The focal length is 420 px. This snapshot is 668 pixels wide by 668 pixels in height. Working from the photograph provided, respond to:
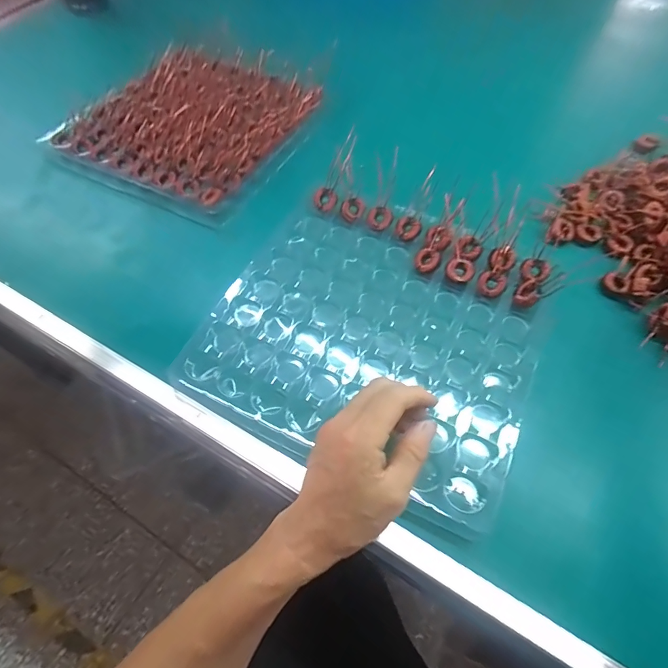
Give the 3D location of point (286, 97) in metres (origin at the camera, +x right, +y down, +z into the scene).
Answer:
(-0.065, -0.327, 0.574)

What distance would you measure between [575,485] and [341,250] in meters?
0.333

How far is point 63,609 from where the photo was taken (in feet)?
2.854

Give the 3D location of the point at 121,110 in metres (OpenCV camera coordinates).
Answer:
(-0.286, -0.301, 0.560)

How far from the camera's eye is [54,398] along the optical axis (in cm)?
111.4

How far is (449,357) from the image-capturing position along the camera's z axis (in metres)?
0.375

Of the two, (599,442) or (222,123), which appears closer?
(599,442)

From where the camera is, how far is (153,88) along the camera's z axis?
0.583 meters

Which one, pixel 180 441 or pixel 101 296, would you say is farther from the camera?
pixel 180 441

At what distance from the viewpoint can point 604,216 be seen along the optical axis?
1.483ft

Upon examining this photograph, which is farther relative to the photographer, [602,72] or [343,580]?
[602,72]

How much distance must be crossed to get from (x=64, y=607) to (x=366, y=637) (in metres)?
0.732

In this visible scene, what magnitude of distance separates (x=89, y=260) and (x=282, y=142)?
270 millimetres

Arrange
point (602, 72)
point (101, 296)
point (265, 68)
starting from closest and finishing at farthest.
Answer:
point (101, 296) < point (265, 68) < point (602, 72)

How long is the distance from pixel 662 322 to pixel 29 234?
2.151 feet

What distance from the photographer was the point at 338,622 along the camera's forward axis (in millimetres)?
518

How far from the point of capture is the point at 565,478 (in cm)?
40.9

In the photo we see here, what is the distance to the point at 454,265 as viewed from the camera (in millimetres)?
419

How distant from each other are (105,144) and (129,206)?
120mm

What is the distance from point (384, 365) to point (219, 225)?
258 millimetres

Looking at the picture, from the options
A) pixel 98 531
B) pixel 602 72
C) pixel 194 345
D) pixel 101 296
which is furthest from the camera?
pixel 602 72

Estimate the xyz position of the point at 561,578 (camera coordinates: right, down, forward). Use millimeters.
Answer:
(210, 226, 385)

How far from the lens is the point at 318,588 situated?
538mm
